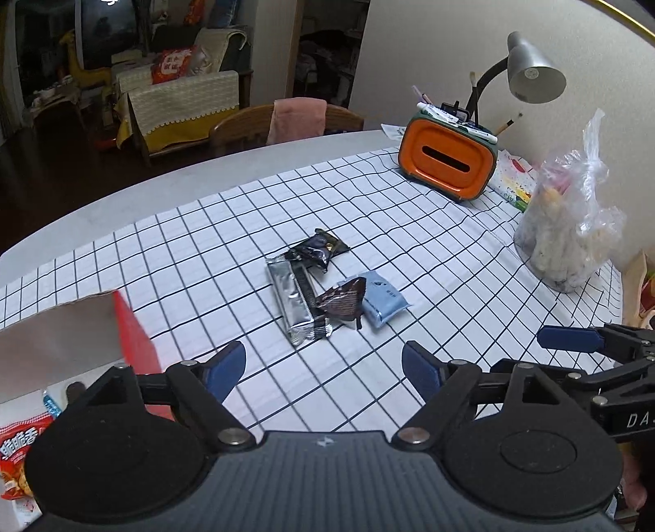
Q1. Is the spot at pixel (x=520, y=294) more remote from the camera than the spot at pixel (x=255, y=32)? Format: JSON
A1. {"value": false}

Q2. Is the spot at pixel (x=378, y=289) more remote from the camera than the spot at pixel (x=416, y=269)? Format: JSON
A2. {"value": false}

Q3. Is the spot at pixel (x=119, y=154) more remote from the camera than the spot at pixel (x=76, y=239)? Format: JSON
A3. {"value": true}

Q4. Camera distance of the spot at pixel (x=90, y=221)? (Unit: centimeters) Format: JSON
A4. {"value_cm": 40.6}

